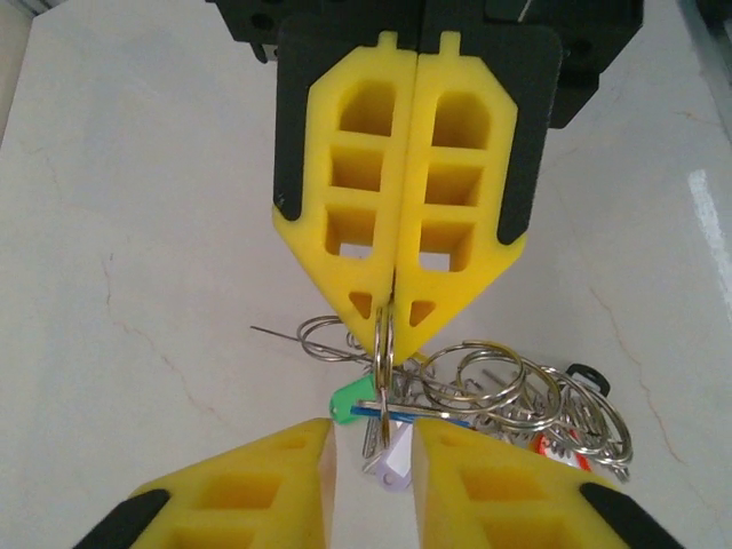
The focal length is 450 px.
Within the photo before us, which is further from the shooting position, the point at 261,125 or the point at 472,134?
the point at 261,125

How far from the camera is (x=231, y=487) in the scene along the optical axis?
0.233 ft

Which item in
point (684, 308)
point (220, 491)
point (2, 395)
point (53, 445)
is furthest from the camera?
point (2, 395)

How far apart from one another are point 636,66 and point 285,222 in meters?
0.29

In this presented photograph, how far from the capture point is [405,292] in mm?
92

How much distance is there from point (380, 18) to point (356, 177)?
30mm

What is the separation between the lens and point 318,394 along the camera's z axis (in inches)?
11.71

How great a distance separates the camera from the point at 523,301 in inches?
10.41

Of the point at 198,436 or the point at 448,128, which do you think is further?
the point at 198,436

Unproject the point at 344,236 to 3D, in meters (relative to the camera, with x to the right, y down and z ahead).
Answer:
(-0.005, -0.008, 0.101)

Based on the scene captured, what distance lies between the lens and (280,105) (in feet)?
0.28

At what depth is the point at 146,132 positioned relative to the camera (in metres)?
0.45

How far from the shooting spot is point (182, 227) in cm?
39.2

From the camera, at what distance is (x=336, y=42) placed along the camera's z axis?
0.08m

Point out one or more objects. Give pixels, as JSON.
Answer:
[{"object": "white tag", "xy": [395, 463]}, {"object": "green tag", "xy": [347, 402]}, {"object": "red tag", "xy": [575, 458]}, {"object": "metal ring", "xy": [383, 352]}]

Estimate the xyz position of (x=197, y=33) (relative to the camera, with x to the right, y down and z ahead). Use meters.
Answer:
(-0.178, -0.252, 0.469)

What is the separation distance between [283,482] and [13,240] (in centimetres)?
56.7

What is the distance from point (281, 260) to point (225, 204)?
3.29 inches
